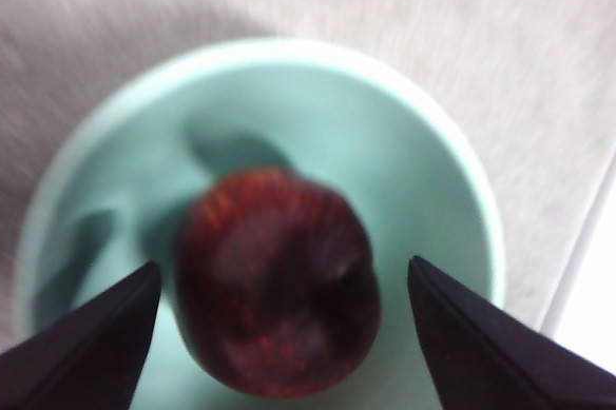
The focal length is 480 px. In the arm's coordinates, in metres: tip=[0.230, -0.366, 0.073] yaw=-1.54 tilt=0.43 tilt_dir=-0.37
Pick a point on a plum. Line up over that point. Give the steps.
Plum: at (277, 295)
Spot straight below the gripper: (290, 272)
Gap right in the picture ≈ -0.006 m
Gap up in the picture ≈ -0.001 m
Picture right, in the arm's axes = (cos(yaw), sin(yaw)) = (cos(-1.54), sin(-1.54)) = (0.031, -1.000)
Picture up, in the arm's axes = (-sin(yaw), cos(yaw)) = (1.000, 0.031)
Move = gap right * picture right + gap up * picture up = -0.006 * (0.031, -1.000) + (-0.001) * (1.000, 0.031) = (-0.001, 0.006) m
New position = tip + move = (0.230, -0.366) + (-0.001, 0.006) = (0.229, -0.360) m
Length of the move = sqrt((-0.001)^2 + 0.006^2) = 0.006 m
Lined up before moving (within 0.02 m)? 0.006 < 0.02, so yes
